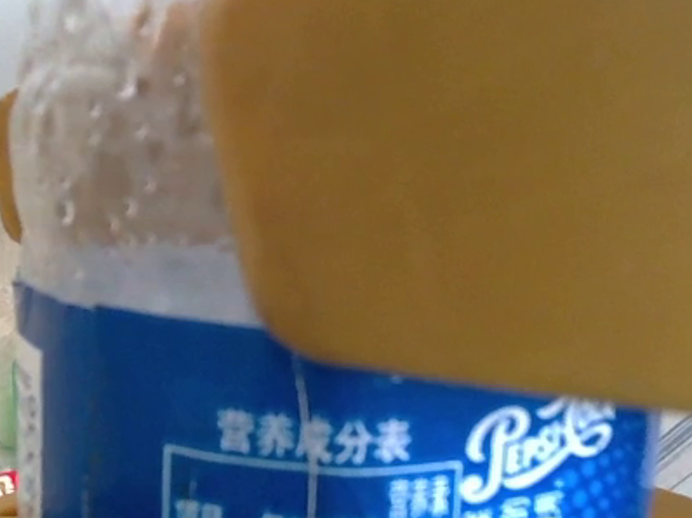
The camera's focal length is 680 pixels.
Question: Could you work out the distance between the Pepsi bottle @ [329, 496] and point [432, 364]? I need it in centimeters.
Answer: 1.2cm

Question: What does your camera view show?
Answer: It shows a close-up of a clear plastic Pepsi bottle with a blue label, partly hidden behind a brownish-yellow piece that is probably part of your gripper.

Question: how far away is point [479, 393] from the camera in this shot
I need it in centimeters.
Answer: 4.8cm

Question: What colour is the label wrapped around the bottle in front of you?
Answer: Blue with white print.

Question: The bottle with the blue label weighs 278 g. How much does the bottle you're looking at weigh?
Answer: The bottle weighs 278 g.

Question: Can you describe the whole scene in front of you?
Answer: A clear plastic bottle with a blue Pepsi-Cola label printed in Chinese fills much of the view, with droplets on its upper part. A large, blurry, brownish-yellow piece with a rounded corner, probably part of your gripper, covers the upper right and hides part of the bottle. Little of the background can be seen around the edges.

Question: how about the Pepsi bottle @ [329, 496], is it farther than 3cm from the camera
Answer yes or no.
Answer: Yes

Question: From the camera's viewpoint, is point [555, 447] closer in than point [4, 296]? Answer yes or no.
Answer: Yes

